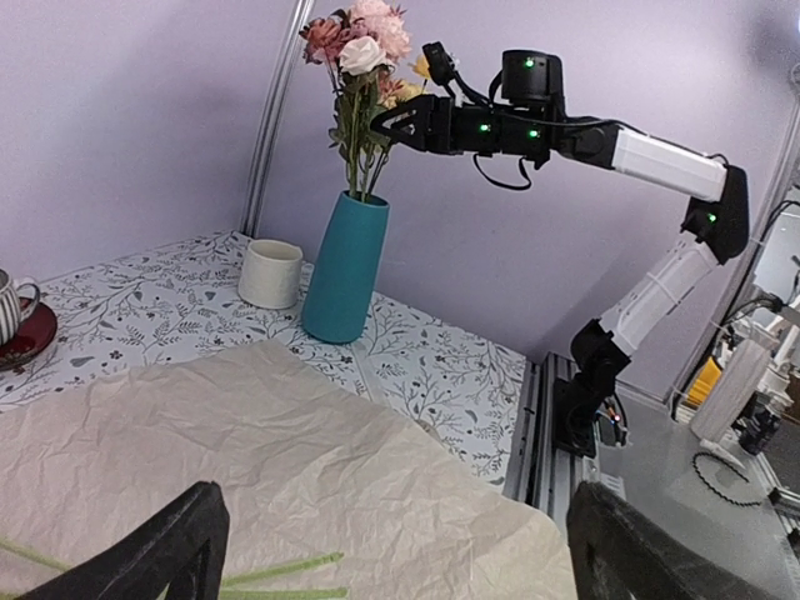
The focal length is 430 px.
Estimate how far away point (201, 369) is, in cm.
47.3
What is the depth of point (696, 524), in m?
0.433
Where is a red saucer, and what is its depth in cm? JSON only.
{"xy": [34, 336], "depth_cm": 38.2}
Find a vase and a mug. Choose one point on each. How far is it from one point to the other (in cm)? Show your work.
Vase: at (345, 269), depth: about 57.8 cm
Mug: at (273, 263), depth: about 62.6 cm
Offset across the image: about 11.8 cm
Depth offset = 62.6 - 57.8 = 4.8 cm
Total distance = sqrt(offset across the image^2 + depth offset^2) = sqrt(11.8^2 + 4.8^2) = 12.7 cm
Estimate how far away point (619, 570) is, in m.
0.068
